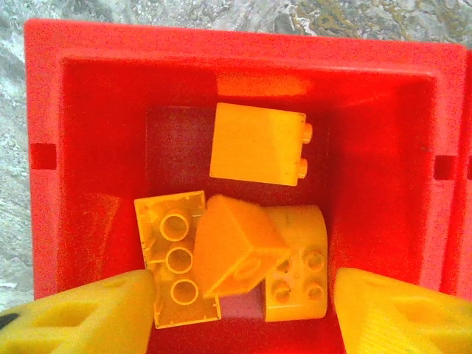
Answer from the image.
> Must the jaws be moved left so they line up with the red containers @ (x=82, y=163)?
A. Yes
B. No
A
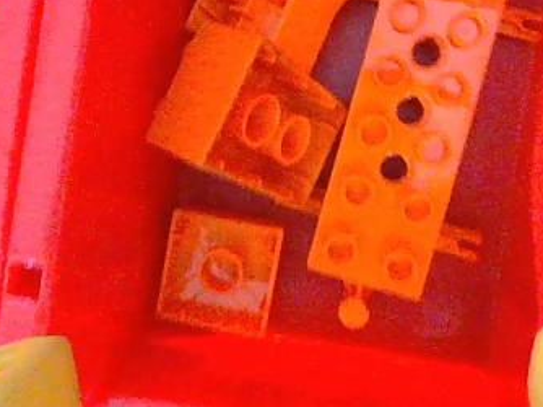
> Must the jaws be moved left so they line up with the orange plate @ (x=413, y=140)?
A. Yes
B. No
B
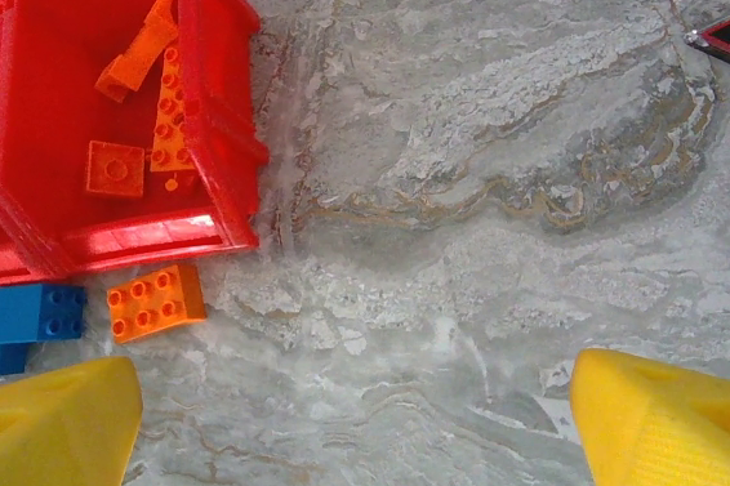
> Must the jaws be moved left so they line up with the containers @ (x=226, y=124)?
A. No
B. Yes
B
